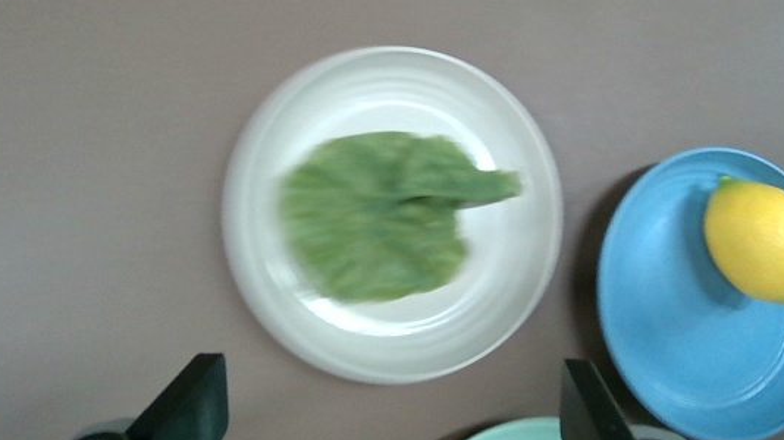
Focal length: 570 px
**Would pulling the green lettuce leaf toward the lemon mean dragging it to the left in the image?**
no

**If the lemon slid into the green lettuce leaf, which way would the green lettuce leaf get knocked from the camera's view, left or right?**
left

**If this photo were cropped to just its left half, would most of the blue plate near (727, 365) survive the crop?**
no

